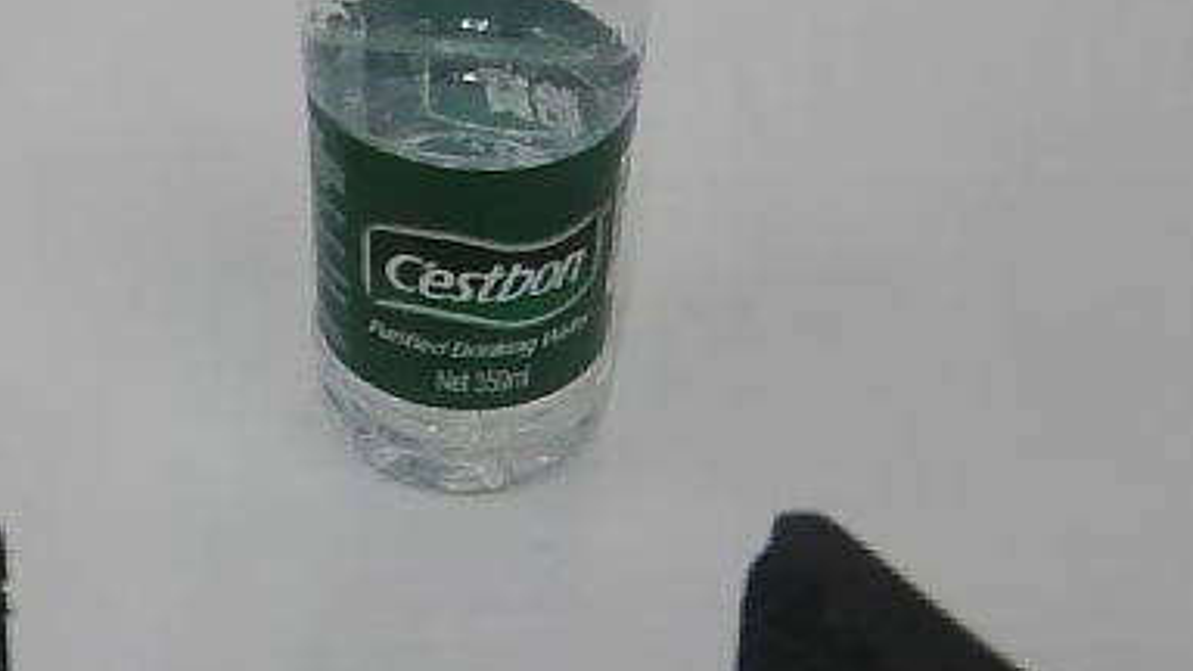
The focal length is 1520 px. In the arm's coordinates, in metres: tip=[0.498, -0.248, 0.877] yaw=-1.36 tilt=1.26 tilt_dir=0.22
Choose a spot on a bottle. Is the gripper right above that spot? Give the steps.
Bottle: at (470, 66)
Where the gripper would land: below the picture
Gap right in the picture ≈ 0.019 m
Gap up in the picture ≈ 0.121 m
Picture right, in the arm's axes = (cos(yaw), sin(yaw)) = (cos(-1.36), sin(-1.36)) = (0.209, -0.978)
Picture up, in the arm's axes = (-sin(yaw), cos(yaw)) = (0.978, 0.209)
Move = gap right × picture right + gap up × picture up = 0.019 × (0.209, -0.978) + 0.121 × (0.978, 0.209) = (0.122, 0.007) m
New position = tip + move = (0.498, -0.248) + (0.122, 0.007) = (0.620, -0.241) m
Distance to move = √(0.122² + 0.007²) = 0.122 m
Lined up (within 0.02 m)? 0.122 ≥ 0.02, so no
